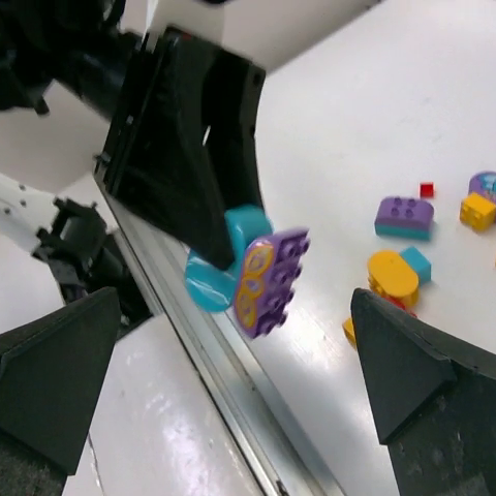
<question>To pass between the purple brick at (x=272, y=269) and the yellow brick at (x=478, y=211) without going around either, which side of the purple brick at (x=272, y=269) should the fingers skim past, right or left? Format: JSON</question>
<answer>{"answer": "right"}</answer>
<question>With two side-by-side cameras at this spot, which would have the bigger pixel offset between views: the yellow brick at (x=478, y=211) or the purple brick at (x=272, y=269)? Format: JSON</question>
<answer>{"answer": "the purple brick"}</answer>
